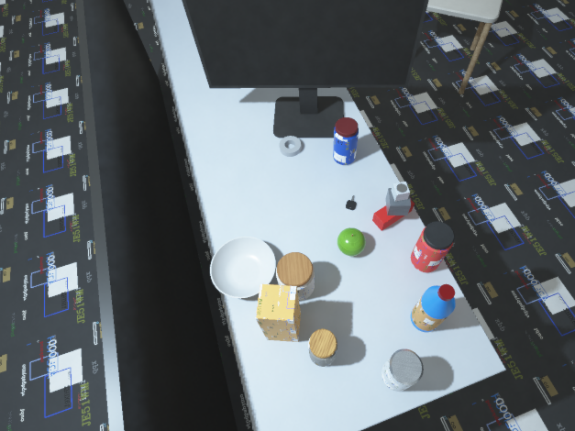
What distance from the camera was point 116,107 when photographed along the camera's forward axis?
112.1 cm

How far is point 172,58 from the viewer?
1.435 metres

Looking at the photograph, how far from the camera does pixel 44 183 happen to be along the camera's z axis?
199.4 cm

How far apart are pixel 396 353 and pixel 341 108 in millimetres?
772

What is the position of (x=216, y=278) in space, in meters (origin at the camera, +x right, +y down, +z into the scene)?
(-0.170, 0.152, 0.987)

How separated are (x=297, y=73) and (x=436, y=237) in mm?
586

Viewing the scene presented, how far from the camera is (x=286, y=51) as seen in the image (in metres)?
1.035

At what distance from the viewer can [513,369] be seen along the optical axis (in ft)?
4.704

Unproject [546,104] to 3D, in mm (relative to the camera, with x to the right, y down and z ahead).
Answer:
(1372, -585, 2019)

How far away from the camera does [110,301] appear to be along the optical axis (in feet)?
2.272

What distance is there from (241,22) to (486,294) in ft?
4.425

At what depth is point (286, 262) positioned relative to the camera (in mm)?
905

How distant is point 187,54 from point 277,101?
0.419m

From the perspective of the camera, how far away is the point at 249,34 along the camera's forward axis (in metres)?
0.995

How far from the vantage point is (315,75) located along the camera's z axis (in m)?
1.099

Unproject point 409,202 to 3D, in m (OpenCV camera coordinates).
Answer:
(0.304, -0.033, 0.974)

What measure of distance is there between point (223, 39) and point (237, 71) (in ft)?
0.336
